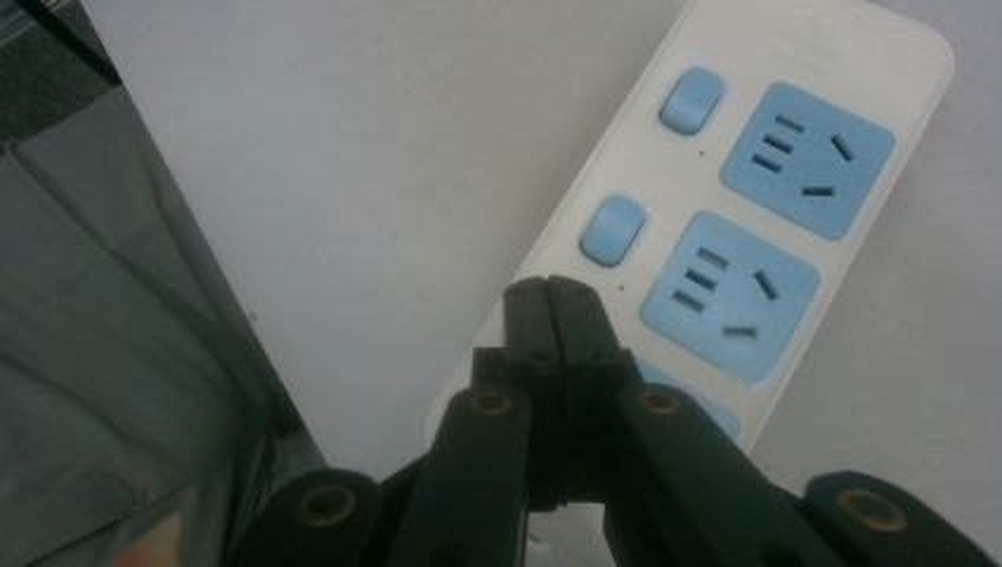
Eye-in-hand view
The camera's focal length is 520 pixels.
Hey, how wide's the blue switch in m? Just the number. 0.012
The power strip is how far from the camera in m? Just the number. 0.131
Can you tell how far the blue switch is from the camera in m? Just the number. 0.130
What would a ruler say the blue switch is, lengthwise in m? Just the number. 0.018
